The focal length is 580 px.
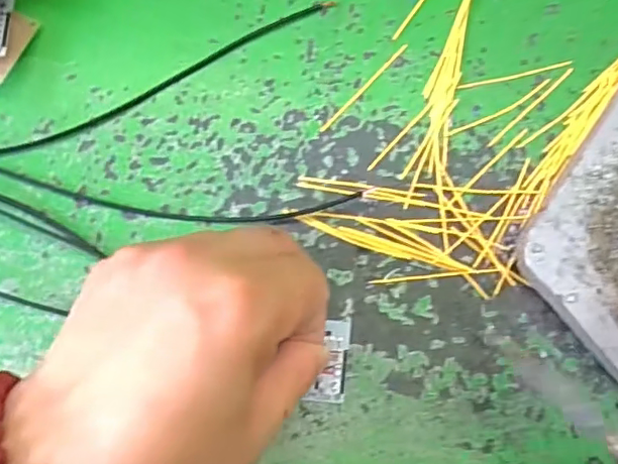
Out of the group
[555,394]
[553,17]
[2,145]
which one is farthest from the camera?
[553,17]

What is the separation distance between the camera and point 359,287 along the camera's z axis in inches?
9.41

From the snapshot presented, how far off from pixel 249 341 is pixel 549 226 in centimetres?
14.1

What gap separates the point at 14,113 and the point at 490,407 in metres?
0.226

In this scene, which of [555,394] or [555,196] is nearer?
[555,394]

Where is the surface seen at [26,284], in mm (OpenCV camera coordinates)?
(-110, 21, 226)

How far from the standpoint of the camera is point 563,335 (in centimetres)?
24.3

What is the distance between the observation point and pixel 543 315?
244mm

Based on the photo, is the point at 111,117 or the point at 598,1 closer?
the point at 111,117

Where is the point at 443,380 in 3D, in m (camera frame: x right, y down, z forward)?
(0.055, 0.061, 0.238)

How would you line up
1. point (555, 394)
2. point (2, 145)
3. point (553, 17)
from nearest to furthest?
point (555, 394) → point (2, 145) → point (553, 17)

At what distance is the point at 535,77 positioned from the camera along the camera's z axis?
25.5 cm

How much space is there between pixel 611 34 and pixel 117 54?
217mm

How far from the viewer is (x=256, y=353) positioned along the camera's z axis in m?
0.166

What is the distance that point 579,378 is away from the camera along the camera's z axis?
9.57 inches

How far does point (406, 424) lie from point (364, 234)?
7.9 centimetres

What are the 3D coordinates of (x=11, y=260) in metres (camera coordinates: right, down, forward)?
(-0.116, 0.011, 0.225)

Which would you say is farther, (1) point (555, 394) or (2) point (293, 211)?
(2) point (293, 211)

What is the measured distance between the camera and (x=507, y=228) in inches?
9.70

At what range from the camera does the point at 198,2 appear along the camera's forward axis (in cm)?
24.5

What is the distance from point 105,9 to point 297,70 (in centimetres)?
8.4

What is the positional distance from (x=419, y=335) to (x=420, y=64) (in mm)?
116

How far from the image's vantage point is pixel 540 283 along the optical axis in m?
0.235
